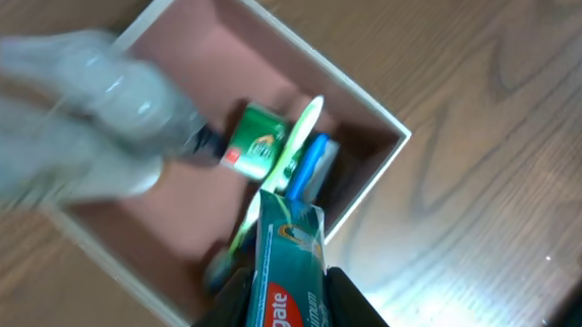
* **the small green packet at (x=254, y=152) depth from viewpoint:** 27.7 cm
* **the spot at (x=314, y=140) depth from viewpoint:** 27.7 cm
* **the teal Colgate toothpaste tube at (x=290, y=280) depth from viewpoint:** 7.5 cm
